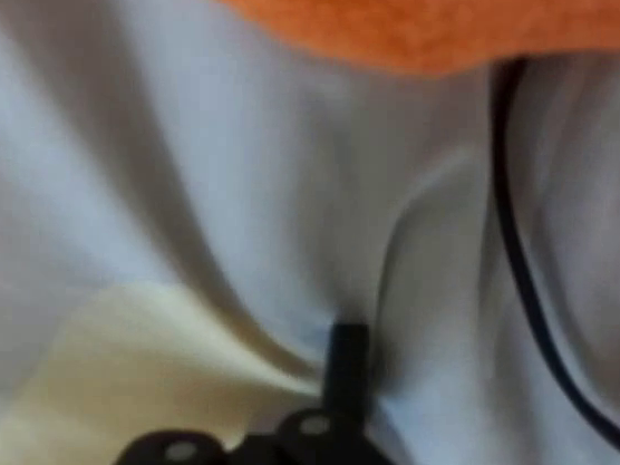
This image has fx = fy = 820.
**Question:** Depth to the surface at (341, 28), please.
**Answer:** I'd estimate 87 mm.

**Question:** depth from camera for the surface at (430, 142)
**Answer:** Maybe 147 mm.

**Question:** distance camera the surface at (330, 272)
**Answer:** It's roughly 148 mm from the lens.

